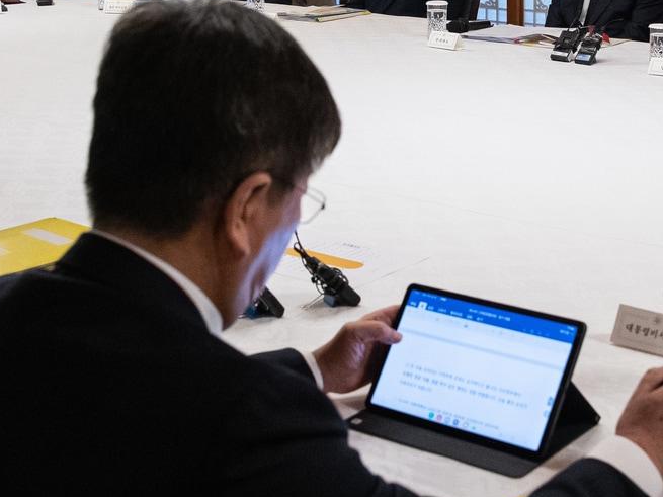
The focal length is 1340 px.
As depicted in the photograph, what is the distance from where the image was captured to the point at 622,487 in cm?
132

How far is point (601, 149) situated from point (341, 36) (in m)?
1.86

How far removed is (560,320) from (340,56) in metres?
2.88

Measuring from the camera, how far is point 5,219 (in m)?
2.53

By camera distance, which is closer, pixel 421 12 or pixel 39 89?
pixel 39 89

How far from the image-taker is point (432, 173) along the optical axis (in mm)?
2881

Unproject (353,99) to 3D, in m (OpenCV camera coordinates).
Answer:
(0.06, -0.41, 3.64)

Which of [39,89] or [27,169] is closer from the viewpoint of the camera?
[27,169]

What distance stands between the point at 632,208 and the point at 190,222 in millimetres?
1628

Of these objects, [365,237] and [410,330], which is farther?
[365,237]

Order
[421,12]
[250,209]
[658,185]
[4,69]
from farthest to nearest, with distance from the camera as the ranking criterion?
[421,12], [4,69], [658,185], [250,209]

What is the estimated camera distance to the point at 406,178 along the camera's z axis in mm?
2841

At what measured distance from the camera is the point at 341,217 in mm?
2532

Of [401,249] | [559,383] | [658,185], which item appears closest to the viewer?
[559,383]

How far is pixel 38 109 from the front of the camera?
3544 millimetres

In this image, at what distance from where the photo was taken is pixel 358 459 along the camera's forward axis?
1.09 metres

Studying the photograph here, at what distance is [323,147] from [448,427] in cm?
53

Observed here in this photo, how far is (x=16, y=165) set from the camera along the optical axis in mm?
2949

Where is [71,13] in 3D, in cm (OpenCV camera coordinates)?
(-109, -98, 550)

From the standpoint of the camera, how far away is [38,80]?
157 inches

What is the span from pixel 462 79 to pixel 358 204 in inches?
55.7

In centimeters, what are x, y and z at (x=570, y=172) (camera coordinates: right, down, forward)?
(51, -16, 288)

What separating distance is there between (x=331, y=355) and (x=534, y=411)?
0.88 ft
